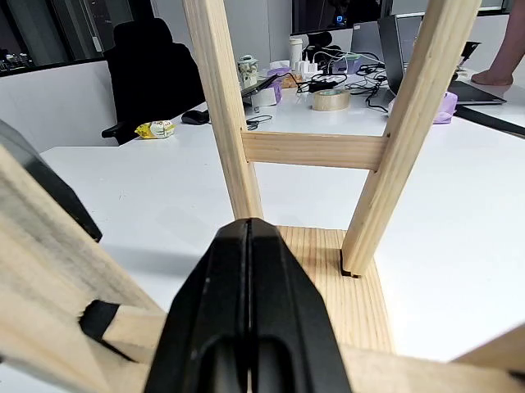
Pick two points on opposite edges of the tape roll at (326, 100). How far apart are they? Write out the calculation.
True size ≈ 10.5 cm
Edges: (314, 100), (349, 100)
Apparent size = 349 - 314 = 35 px
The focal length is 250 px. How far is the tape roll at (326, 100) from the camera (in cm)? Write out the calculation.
Distance = focal length · true size / apparent size = 250 · 10.5 / 35 = 75.0 cm
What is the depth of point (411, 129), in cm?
16.0
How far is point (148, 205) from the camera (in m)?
0.407
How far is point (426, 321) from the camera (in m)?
0.202
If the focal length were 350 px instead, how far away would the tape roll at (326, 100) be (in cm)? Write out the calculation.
Distance = focal length · true size / apparent size = 350 · 10.5 / 35 = 105.0 cm
